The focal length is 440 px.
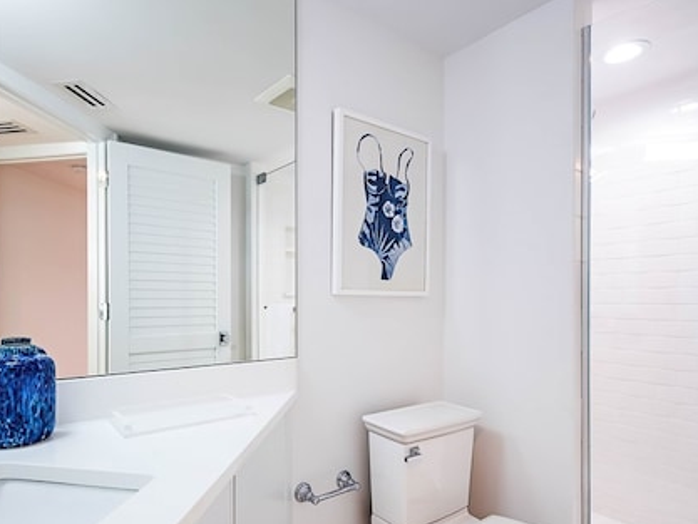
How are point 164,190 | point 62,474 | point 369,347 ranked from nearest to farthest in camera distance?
point 62,474 < point 164,190 < point 369,347

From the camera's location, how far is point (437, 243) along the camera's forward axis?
1.94 metres

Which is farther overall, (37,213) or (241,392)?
(241,392)

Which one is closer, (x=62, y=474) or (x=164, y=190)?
(x=62, y=474)

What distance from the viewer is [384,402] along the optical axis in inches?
66.2

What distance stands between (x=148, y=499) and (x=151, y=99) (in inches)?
41.4

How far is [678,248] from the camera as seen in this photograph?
82.6 inches

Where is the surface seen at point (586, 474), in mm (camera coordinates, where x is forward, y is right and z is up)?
(1576, 810, -740)

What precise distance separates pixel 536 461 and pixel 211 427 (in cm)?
121

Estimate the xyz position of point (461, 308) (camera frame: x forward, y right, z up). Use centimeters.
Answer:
(189, 45, -20)

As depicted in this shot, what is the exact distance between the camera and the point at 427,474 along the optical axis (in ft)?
4.81

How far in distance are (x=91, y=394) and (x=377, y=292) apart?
1.01 m

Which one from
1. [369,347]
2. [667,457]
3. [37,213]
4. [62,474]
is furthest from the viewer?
[667,457]

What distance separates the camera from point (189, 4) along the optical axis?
4.29 feet

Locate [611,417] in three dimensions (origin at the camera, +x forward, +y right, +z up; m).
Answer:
(2.06, 1.15, -0.70)

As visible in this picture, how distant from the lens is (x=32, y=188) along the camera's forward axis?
100 centimetres

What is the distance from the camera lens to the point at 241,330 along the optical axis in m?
1.37

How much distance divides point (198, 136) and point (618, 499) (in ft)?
7.13

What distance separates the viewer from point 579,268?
164 centimetres

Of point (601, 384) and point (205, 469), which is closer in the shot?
point (205, 469)

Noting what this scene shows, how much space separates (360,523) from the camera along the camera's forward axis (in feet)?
5.20

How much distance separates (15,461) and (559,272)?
163 centimetres

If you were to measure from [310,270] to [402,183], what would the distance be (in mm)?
547
